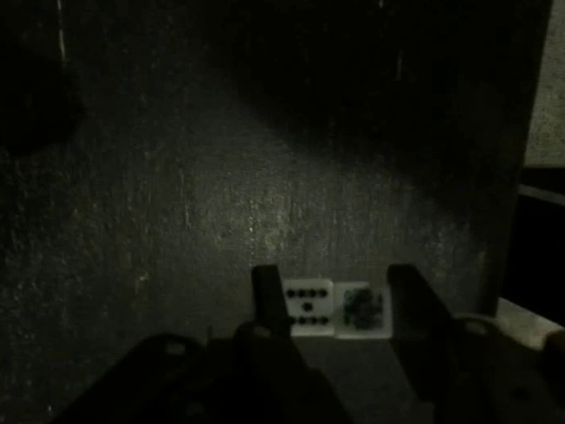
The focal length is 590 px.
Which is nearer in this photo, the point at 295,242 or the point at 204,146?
the point at 204,146

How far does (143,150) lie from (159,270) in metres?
0.056

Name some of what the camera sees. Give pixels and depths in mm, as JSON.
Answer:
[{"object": "block", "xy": [327, 319], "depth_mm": 164}]

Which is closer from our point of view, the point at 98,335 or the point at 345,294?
the point at 345,294

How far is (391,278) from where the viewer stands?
16.7cm

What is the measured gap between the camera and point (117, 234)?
252 millimetres

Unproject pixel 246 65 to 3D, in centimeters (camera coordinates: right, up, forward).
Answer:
(-1.6, 6.4, 26.2)

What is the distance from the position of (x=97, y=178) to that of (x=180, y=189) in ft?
0.123

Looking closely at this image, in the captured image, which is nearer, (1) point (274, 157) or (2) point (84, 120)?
(2) point (84, 120)

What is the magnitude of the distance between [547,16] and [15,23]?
0.278 metres

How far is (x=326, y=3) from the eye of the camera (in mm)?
274

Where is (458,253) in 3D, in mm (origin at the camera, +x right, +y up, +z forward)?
(103, -25, 359)

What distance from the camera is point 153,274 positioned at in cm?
26.5

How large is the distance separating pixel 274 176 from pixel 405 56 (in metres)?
0.090

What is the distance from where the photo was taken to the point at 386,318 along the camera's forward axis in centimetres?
16.7

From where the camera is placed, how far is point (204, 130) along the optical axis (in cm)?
25.9

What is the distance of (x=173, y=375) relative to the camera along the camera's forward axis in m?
0.109

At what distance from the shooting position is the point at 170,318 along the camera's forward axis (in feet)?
0.902
